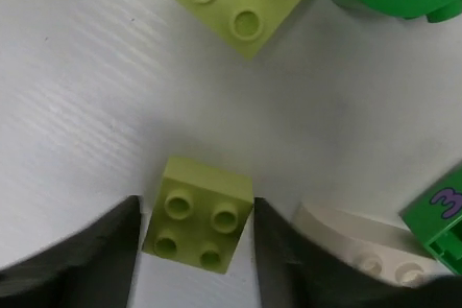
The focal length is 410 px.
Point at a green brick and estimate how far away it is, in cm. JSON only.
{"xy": [203, 207], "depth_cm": 13.6}
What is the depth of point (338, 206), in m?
0.15
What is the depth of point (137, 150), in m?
0.15
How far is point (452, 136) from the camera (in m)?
0.14
